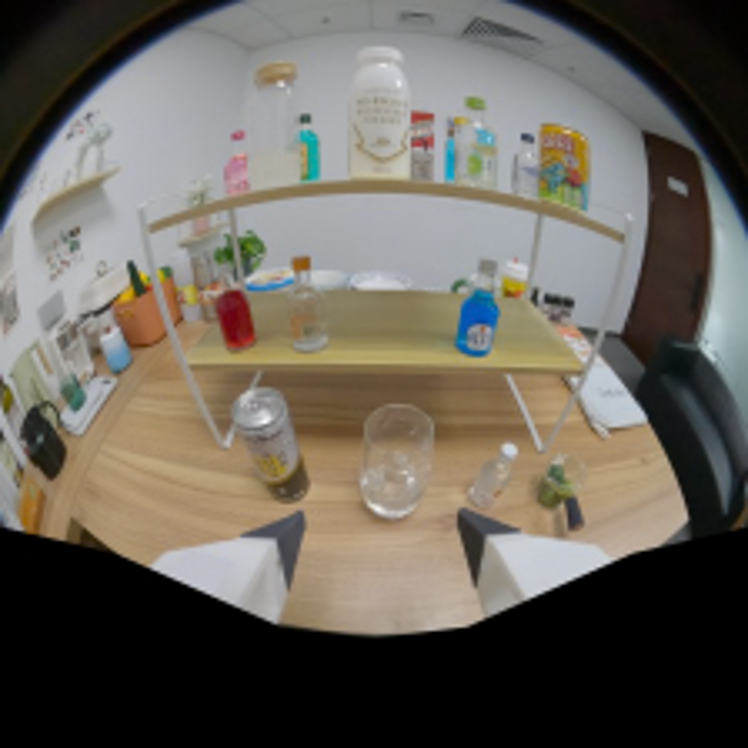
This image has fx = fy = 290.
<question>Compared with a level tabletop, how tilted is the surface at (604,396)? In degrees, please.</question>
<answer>2</answer>
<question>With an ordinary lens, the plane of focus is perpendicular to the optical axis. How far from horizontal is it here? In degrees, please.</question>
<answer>53</answer>
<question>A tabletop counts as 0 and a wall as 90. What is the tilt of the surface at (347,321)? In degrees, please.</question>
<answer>0</answer>
